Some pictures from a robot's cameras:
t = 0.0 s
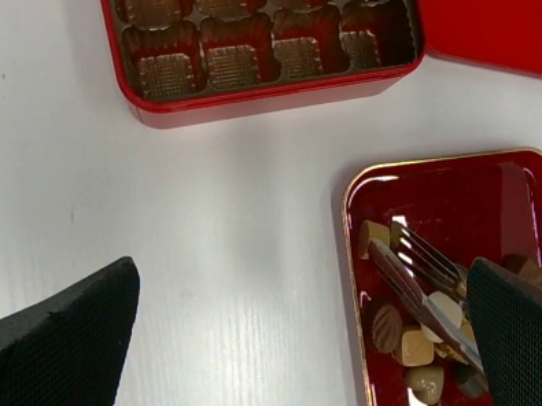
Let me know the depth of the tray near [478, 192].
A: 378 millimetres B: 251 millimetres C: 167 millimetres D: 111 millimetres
A
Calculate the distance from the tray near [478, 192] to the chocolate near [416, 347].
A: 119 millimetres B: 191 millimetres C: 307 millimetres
A
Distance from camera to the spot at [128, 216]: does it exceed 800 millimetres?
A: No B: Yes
A
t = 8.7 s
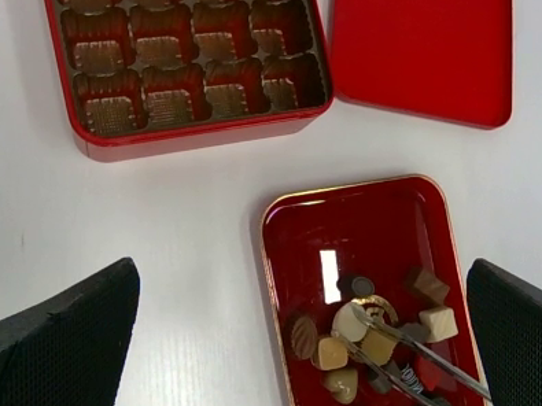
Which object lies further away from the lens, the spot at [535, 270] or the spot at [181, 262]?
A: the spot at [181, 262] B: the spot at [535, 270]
B
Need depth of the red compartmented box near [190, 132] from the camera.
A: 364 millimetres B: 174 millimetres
A
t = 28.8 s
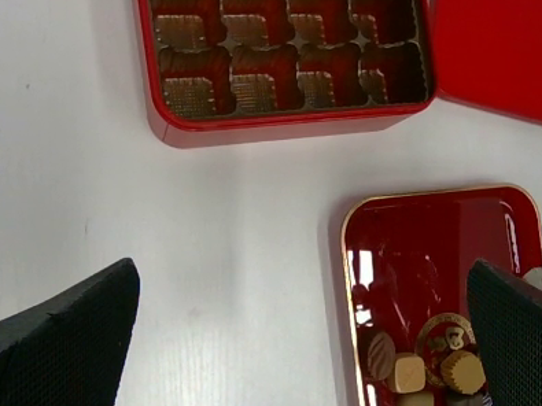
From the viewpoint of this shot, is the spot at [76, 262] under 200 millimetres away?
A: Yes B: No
B
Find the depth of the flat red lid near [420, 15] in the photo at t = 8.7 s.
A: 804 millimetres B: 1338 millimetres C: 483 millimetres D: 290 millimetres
C
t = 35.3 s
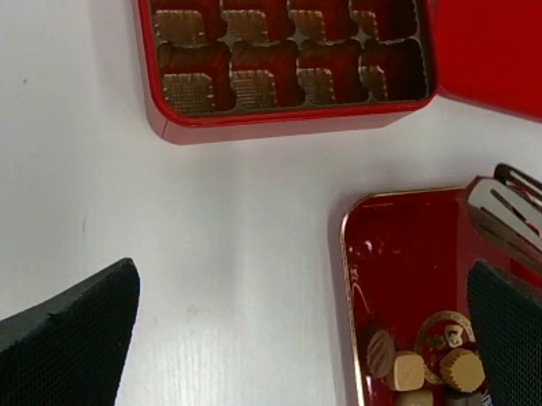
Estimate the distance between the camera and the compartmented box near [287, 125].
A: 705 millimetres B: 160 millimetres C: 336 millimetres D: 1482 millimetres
C
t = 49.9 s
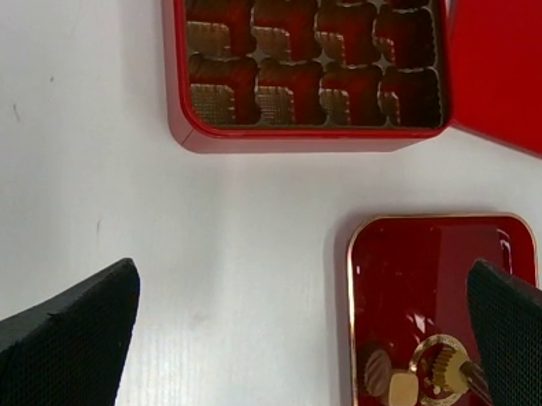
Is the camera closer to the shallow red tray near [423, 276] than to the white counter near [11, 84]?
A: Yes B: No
B
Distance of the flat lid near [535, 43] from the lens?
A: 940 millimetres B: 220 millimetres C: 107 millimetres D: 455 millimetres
D
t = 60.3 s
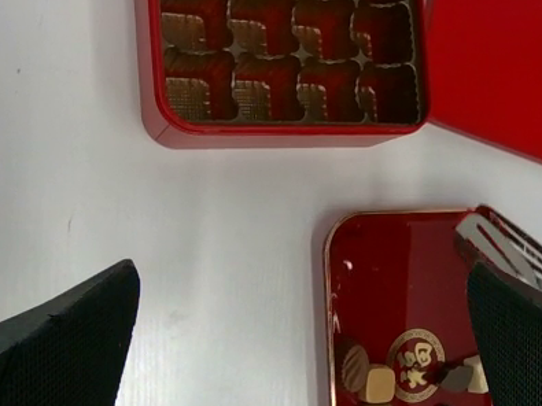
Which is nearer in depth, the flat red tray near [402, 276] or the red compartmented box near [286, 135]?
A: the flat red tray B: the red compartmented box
B
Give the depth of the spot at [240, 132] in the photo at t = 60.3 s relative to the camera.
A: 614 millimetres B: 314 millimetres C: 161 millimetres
B
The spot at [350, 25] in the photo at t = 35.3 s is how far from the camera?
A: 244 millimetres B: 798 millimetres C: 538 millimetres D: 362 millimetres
D
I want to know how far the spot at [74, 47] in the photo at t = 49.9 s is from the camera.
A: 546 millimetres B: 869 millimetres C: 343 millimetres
C
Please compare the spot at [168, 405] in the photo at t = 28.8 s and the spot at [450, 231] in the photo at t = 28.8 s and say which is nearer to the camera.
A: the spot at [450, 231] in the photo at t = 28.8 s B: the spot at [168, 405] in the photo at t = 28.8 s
B
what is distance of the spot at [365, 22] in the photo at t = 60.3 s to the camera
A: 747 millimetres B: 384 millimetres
B
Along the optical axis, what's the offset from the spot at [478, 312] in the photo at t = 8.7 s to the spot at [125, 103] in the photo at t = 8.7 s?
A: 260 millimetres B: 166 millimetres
A
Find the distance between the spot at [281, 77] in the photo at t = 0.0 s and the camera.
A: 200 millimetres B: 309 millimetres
B
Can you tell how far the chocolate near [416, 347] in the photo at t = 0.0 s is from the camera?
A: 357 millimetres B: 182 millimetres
A
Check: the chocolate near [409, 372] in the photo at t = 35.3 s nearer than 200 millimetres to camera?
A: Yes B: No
B
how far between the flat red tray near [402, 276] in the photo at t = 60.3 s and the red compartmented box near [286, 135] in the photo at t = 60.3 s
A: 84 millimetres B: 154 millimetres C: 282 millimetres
B
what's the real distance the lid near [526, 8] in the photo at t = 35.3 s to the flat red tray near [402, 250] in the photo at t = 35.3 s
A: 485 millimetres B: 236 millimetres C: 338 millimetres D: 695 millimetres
B
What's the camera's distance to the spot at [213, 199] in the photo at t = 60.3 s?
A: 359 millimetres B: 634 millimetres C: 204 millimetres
A
